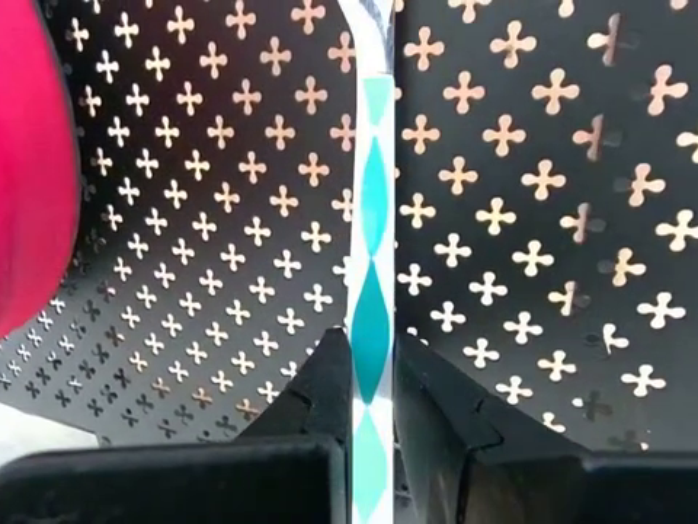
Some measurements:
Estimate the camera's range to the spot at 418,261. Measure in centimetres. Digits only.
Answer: 10.3
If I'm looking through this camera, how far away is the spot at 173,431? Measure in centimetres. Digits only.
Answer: 14.9
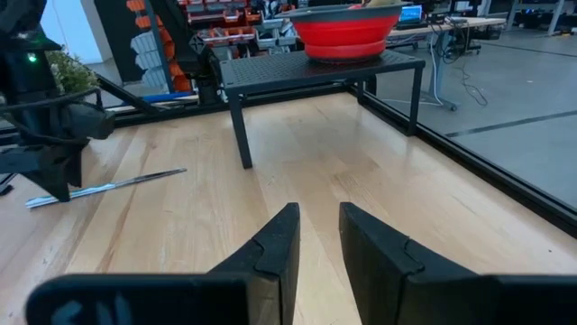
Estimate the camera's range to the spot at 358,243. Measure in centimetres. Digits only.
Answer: 8.3
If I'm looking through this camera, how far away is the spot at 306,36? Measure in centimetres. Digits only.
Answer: 47.6
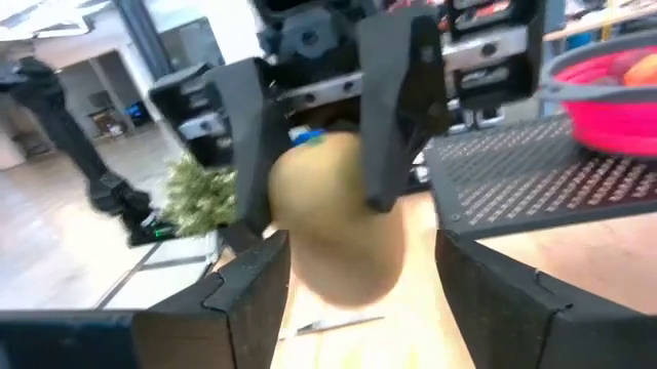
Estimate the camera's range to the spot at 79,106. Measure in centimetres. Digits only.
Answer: 466.2
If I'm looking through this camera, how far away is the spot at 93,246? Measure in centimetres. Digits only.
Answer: 297.8
